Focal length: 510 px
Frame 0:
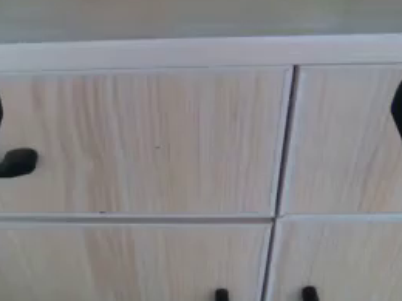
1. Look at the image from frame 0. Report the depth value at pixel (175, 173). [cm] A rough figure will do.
Pixel (175, 173) sits about 37 cm away.
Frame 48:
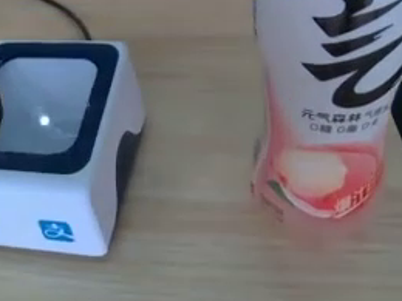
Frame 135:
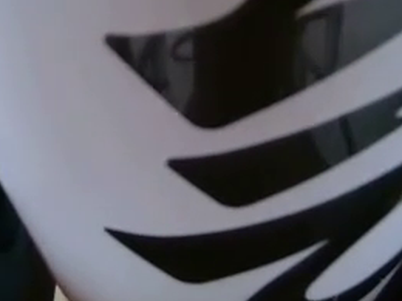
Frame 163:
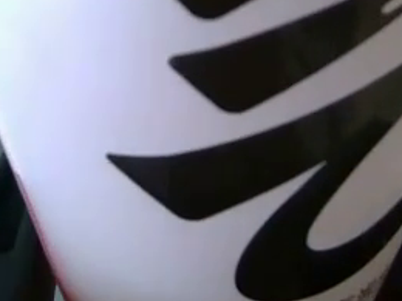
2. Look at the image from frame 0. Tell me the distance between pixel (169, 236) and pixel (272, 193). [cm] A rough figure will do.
I'd say 9 cm.
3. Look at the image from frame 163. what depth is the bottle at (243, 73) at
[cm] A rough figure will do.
Roughly 5 cm.
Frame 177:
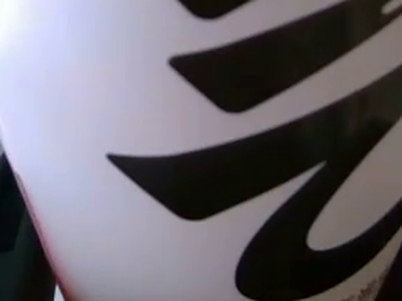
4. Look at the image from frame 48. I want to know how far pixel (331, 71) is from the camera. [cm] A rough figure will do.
It's roughly 18 cm from the lens.
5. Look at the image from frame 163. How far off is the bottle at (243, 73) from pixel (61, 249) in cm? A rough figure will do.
Just about 4 cm.
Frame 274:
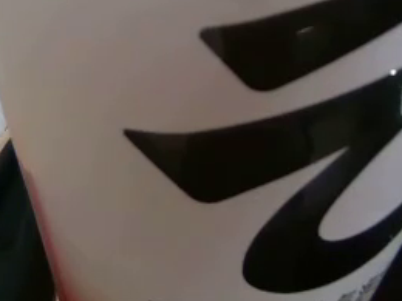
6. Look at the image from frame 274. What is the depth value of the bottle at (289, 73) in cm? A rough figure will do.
Roughly 5 cm from the viewpoint.
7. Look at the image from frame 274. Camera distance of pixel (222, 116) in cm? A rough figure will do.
That's 5 cm.
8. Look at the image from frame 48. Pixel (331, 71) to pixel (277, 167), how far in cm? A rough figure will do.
My estimate is 7 cm.
